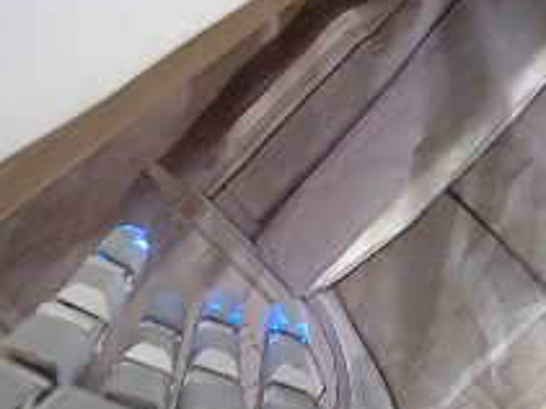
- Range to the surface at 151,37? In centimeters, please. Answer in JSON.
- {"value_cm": 37.7}
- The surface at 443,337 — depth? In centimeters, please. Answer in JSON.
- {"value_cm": 57.1}
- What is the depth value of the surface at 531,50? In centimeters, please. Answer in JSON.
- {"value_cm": 62.6}
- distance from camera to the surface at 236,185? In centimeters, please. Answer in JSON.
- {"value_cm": 54.2}
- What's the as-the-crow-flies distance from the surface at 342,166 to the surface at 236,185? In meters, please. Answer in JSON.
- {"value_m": 0.104}
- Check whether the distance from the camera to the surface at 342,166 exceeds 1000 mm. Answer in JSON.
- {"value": false}
